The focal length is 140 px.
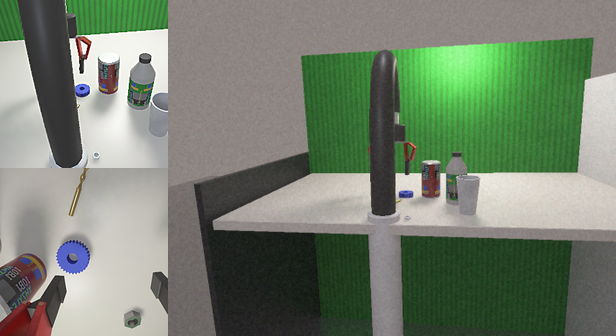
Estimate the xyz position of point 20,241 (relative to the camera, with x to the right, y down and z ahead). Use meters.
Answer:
(-0.114, -0.018, 0.228)

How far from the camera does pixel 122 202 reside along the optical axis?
0.191 metres

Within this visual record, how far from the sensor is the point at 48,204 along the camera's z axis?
0.673 ft

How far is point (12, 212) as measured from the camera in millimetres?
216

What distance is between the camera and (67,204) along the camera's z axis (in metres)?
0.202

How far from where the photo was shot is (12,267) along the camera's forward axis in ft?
0.544

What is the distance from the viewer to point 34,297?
25.7 cm

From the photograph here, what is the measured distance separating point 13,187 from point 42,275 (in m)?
0.160

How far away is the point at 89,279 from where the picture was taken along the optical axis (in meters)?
0.230

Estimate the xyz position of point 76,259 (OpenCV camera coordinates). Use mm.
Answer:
(-12, 12, 223)

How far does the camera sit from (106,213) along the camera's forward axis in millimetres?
198

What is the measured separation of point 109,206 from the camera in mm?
195

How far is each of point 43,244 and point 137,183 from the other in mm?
180

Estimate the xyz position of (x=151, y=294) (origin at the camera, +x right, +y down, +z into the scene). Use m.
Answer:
(0.125, 0.081, 0.225)
